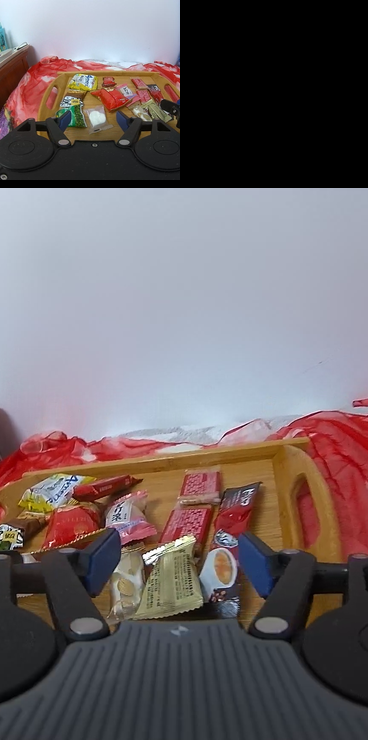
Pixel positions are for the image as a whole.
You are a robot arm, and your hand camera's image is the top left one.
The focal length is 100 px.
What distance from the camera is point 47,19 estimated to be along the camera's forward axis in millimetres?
419

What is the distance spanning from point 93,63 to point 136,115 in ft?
1.006

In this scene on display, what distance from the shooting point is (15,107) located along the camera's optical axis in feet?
0.859

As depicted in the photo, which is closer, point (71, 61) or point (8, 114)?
point (8, 114)

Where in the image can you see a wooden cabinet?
(2, 77)

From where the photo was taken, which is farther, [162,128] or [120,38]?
[120,38]

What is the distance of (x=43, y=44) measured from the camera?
0.511 metres

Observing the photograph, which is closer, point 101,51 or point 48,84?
point 48,84

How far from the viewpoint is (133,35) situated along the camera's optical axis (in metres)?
0.466

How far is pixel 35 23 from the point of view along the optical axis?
42.5 centimetres

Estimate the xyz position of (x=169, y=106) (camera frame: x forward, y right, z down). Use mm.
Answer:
(133, 133, 29)

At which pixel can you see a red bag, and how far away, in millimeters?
(112,99), 209 millimeters

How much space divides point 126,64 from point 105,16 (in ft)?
0.875

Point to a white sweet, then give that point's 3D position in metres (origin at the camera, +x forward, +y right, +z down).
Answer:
(97, 118), at (0.195, 0.014, 0.055)

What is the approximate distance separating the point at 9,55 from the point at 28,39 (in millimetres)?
203

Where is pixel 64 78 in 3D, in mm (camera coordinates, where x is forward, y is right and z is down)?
(327, -84, -38)

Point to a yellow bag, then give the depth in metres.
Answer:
[83, 83], 0.288 metres

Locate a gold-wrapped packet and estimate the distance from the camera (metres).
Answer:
(157, 112), 0.188 metres

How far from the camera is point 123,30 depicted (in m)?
0.456

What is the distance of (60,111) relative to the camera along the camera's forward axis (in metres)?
0.205

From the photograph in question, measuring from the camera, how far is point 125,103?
0.669 ft

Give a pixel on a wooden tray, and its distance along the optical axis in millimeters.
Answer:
(44, 99), 222 millimeters

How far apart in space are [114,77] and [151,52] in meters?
0.382
